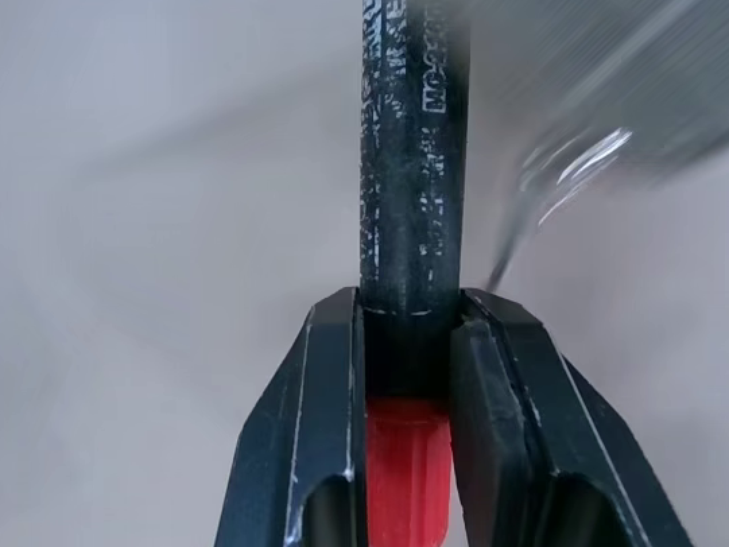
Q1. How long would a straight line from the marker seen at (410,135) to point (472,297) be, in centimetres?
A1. 2.9 cm

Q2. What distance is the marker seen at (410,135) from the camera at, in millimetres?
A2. 83 mm

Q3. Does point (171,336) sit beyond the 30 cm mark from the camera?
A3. no

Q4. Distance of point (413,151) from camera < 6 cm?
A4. no

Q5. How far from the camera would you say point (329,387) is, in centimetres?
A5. 6.7 cm

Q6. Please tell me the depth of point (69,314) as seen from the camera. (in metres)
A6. 0.147 m

